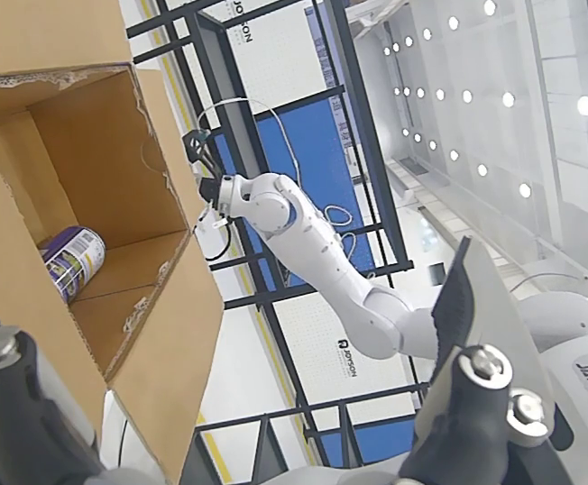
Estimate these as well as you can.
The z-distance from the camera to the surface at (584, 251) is 202.4 inches.
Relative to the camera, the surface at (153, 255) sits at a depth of 20.8 inches.
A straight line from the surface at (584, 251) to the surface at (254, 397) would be 167.1 inches long.
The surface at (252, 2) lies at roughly 112.5 inches from the camera.
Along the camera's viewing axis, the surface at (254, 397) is 122.5 inches out.
